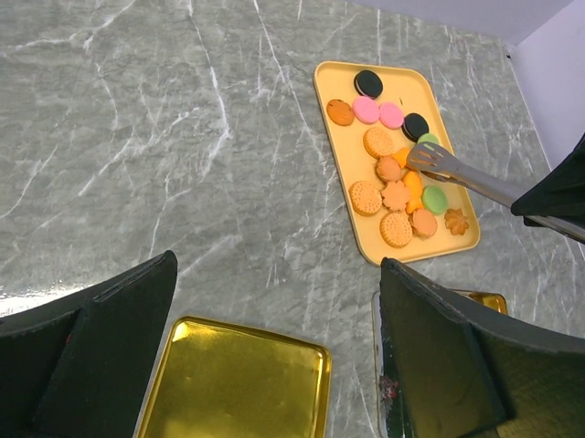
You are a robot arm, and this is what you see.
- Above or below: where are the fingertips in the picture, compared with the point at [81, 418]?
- In the picture, the fingertips are above the point at [81, 418].
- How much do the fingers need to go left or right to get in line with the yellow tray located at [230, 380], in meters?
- Maybe 0.055 meters to the left.
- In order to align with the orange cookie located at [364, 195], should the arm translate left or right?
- Should be right.
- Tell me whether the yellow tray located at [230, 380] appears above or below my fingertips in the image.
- In the image, the yellow tray located at [230, 380] is below the fingertips.
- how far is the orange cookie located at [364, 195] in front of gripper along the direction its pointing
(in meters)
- 0.247 meters from the fingertips.
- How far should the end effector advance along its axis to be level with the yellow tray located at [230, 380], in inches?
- Approx. 0.8 inches.
